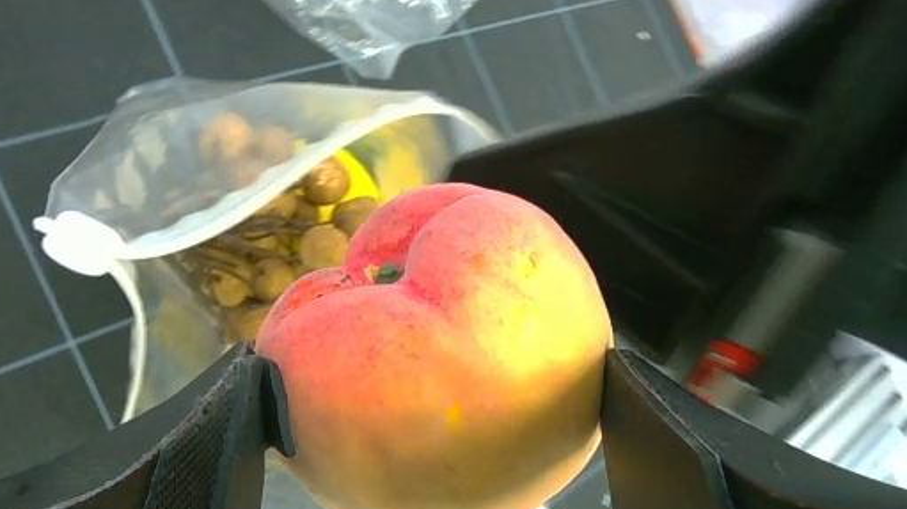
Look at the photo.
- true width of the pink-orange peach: 6.8 cm
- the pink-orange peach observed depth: 12.1 cm
